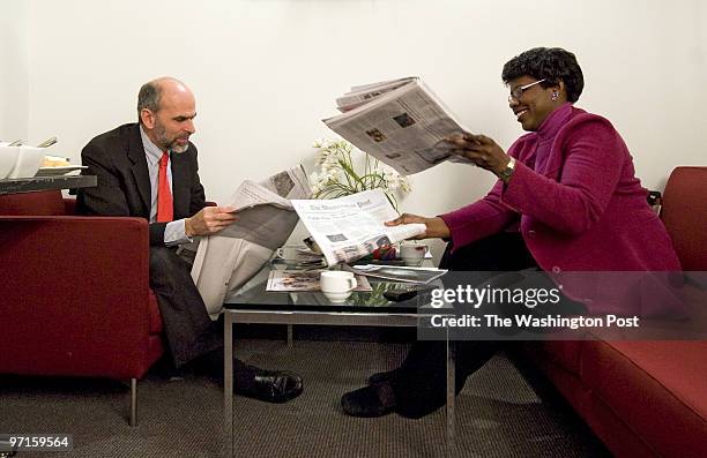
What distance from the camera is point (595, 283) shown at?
5.25ft

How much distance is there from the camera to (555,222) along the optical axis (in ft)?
5.05

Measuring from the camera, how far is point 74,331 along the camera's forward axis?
5.92 feet

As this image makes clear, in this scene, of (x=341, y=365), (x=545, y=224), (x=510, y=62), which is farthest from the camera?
(x=341, y=365)

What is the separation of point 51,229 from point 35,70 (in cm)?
127

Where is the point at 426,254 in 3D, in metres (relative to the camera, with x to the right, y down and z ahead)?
(0.27, 0.09, 2.28)

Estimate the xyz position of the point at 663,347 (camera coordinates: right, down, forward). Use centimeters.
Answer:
(68, 26, 138)

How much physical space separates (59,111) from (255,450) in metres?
1.83

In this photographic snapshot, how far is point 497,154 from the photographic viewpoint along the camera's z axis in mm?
1473

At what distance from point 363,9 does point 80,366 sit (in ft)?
5.81

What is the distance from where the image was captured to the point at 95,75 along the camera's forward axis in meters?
2.70

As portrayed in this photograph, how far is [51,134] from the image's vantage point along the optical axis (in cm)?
273

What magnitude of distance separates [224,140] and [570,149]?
1.57 m

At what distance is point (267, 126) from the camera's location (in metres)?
2.70

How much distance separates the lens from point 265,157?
2.71 m

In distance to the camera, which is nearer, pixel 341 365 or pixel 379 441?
pixel 379 441

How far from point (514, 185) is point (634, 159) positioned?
4.63 feet

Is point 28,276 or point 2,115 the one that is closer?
point 28,276

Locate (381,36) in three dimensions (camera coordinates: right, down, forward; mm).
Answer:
(120, -817, 2648)

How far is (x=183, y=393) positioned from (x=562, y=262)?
130cm

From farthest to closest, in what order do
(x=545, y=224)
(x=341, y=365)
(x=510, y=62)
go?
(x=341, y=365) → (x=510, y=62) → (x=545, y=224)

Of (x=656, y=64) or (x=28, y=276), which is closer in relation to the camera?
(x=28, y=276)

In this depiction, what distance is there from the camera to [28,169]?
52.8 inches
